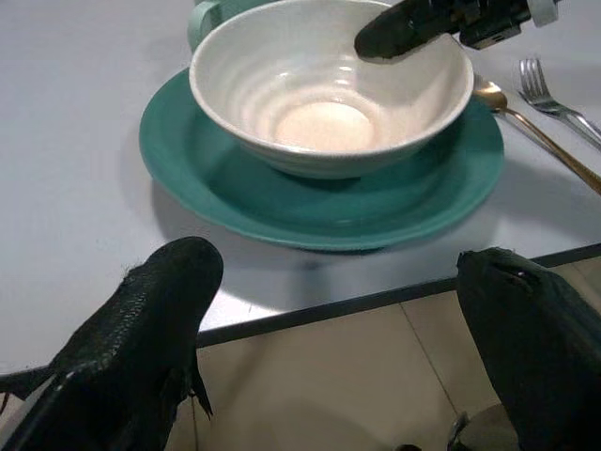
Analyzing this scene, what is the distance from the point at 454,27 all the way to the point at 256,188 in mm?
138

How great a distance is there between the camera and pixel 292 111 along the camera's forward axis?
25.4cm

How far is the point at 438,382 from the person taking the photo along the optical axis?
0.815 meters

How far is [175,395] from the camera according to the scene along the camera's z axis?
71mm

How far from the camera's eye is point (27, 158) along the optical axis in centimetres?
25.0

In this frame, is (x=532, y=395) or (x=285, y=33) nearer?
(x=532, y=395)

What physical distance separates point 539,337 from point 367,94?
0.217 meters

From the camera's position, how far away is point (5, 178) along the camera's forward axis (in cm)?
23.7

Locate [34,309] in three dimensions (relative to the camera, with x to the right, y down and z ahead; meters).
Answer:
(-0.131, 0.040, 0.183)

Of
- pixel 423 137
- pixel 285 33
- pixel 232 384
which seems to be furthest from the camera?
pixel 232 384

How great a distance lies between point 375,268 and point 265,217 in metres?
0.063

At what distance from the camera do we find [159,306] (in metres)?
0.067

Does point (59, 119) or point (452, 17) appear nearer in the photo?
point (452, 17)

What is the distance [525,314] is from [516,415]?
2.0 cm

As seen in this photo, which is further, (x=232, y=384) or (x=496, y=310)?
(x=232, y=384)

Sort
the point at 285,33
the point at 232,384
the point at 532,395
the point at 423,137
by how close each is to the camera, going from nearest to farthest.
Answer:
the point at 532,395 < the point at 423,137 < the point at 285,33 < the point at 232,384

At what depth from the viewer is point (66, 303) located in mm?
185

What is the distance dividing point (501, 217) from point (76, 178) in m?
0.259

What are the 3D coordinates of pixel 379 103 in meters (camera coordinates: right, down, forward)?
(0.050, -0.080, 0.251)

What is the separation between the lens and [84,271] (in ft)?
0.645

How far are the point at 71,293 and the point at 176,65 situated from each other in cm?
22.0

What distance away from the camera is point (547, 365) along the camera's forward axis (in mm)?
65

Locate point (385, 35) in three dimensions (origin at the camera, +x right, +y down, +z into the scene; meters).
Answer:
(0.047, -0.111, 0.221)
